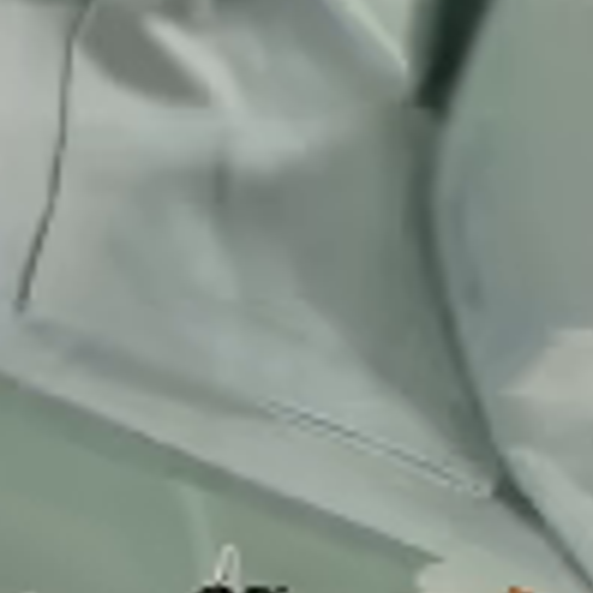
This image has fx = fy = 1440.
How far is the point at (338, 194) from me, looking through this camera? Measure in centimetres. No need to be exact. 44 centimetres from the camera.
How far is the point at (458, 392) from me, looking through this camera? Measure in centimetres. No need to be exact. 46 centimetres from the camera.
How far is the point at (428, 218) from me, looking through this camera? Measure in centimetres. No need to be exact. 46 centimetres from the camera.
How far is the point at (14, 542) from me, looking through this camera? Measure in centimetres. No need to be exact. 35 centimetres from the camera.
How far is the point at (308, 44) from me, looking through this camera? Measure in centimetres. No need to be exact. 44 centimetres from the camera.
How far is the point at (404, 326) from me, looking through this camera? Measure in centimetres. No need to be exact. 45 centimetres from the camera.
